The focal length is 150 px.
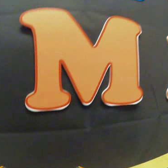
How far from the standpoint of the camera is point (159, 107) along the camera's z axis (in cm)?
44.5

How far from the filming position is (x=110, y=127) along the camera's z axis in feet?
1.412

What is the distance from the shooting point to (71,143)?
40.1cm

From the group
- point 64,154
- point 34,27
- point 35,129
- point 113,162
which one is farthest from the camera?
point 113,162

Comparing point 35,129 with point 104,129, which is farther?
point 104,129

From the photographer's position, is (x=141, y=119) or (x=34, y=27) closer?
(x=34, y=27)

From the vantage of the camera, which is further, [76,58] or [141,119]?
[141,119]

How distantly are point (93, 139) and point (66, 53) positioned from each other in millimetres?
294

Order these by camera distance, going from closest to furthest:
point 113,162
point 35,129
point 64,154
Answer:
point 35,129, point 64,154, point 113,162

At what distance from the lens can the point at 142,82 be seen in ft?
1.347

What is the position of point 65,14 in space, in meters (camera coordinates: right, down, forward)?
(-0.029, -0.193, 0.314)

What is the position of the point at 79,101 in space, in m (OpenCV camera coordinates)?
(-0.013, 0.051, 0.373)

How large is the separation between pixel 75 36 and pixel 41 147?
1.181ft

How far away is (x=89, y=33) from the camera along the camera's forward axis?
0.349 m

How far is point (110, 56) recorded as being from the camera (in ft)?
1.216

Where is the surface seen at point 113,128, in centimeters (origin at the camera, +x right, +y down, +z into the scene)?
(9.9, 15.5, 43.4)

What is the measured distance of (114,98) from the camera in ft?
1.295

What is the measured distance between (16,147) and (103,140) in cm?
27.8

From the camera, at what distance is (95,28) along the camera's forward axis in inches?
13.83

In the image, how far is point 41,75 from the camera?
1.051ft

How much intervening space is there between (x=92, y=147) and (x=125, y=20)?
1.502ft

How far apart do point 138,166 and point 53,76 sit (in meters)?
0.637

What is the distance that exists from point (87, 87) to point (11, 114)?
204mm
